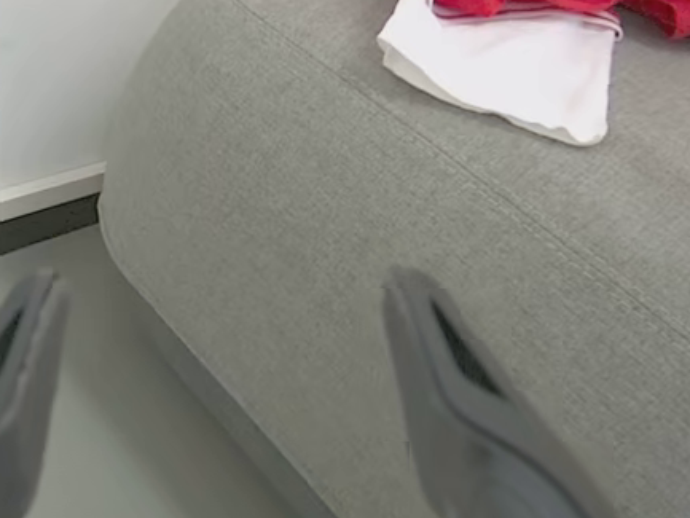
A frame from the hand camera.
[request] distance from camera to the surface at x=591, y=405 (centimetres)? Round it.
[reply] 36
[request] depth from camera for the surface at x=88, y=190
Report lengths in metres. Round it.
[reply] 0.70
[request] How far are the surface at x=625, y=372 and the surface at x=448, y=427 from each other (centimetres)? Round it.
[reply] 29
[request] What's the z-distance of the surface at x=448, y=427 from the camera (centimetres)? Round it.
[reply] 9
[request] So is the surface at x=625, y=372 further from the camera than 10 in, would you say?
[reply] yep
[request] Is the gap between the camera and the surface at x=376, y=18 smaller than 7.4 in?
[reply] nope
